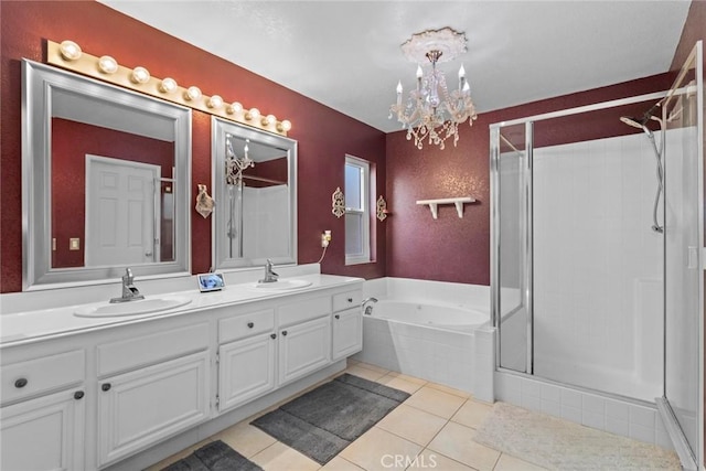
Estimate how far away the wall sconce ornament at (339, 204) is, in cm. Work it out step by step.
Edge pixels: (337, 186), (338, 218)
Actual span ≈ 32.8 cm
Span in pixels = √((338 − 337)² + (218 − 186)²) = 32 px
Focal length ≈ 340 px
Distance = focal length × actual span ÷ span in pixels = 340 × 32.8 ÷ 32 = 348.5 cm
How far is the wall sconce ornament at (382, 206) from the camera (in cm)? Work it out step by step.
Edge pixels: (382, 195), (381, 222)
Actual span ≈ 33.3 cm
Span in pixels = √((382 − 381)² + (222 − 195)²) = 27 px
Distance = focal length × actual span ÷ span in pixels = 340 × 33.3 ÷ 27 = 419.3 cm
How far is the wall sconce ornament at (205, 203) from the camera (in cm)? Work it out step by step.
Edge pixels: (205, 185), (202, 216)
Actual span ≈ 21.9 cm
Span in pixels = √((205 − 202)² + (216 − 185)²) = 31 px
Distance = focal length × actual span ÷ span in pixels = 340 × 21.9 ÷ 31 = 240.2 cm
